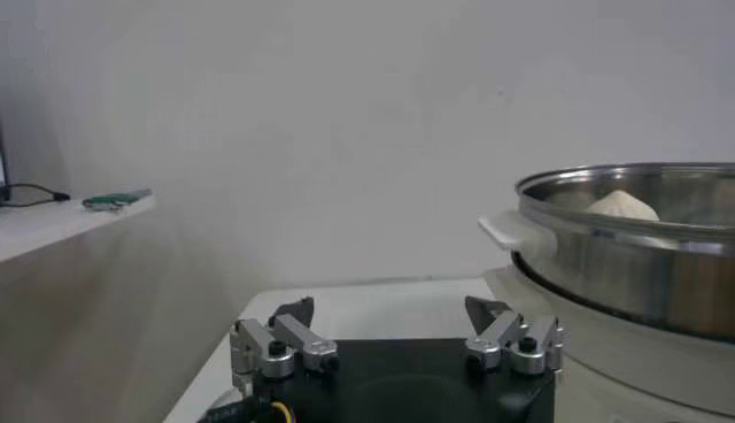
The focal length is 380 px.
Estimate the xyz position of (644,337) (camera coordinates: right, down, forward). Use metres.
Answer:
(0.183, 0.082, 0.250)

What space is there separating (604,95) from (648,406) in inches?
20.43

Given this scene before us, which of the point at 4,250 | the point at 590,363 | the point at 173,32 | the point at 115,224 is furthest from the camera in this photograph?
the point at 115,224

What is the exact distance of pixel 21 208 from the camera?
561 mm

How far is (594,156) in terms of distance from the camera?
2.104 ft

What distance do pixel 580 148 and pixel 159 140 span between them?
0.73 m

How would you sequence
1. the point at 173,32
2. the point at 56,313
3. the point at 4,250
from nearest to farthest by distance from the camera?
1. the point at 4,250
2. the point at 173,32
3. the point at 56,313

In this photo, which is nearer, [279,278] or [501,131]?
[501,131]

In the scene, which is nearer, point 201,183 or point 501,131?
point 501,131

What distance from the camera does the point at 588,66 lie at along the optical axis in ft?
1.98

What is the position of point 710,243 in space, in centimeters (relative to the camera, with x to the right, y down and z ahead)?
(19.7, 1.6, 21.7)

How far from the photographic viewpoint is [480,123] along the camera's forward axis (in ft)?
2.08

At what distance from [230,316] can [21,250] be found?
1.341 feet

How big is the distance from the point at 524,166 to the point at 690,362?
453 mm

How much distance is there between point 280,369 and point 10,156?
83.8cm

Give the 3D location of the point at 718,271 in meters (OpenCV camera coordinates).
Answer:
(0.202, 0.033, 0.217)

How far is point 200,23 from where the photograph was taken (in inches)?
24.24

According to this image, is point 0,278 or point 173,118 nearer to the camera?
point 173,118

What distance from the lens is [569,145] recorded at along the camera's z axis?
2.092 feet

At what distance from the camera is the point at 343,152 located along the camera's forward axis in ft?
2.15

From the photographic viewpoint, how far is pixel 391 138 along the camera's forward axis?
647mm

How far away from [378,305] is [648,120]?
0.54m

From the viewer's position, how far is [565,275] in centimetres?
29.0
